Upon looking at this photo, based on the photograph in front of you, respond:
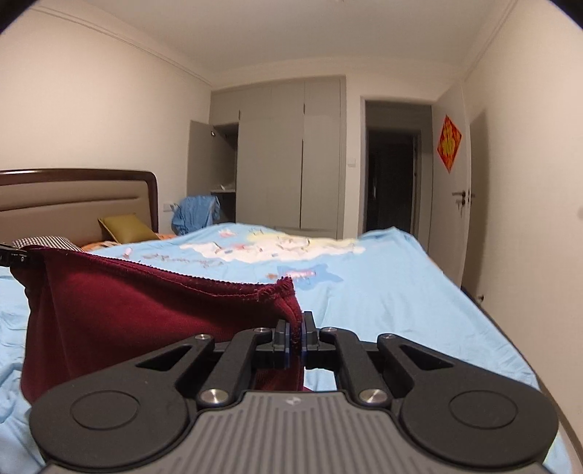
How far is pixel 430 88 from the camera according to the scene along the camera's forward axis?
2.412m

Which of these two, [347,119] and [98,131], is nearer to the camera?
[98,131]

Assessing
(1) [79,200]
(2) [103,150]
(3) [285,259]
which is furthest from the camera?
(2) [103,150]

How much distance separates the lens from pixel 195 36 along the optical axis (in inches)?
82.16

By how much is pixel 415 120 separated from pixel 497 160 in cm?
203.2

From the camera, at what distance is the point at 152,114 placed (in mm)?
2319

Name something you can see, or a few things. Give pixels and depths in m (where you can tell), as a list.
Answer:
- checked pillow [43, 242]
- dark doorway [391, 182]: 4.279 m
- headboard [73, 197]: 1.457 m
- blue cloth [196, 213]: 2.849 m
- olive pillow [125, 226]: 1.786 m
- light blue cartoon-print bedcover [382, 302]: 0.679 m

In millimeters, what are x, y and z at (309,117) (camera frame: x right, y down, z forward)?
(174, -1591, 2883)

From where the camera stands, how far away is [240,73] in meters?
2.984

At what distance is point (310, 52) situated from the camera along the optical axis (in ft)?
8.382

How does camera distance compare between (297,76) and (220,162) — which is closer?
(297,76)

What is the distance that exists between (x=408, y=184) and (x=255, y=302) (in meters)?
4.604

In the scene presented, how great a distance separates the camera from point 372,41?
2.168 m

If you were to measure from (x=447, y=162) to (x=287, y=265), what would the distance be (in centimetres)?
212.0

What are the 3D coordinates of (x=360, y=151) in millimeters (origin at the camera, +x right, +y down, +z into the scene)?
(746, -1150, 2814)

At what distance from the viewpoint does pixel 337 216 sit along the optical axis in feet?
9.847

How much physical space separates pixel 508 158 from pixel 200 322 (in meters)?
2.468

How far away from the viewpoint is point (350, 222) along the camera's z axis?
117.54 inches
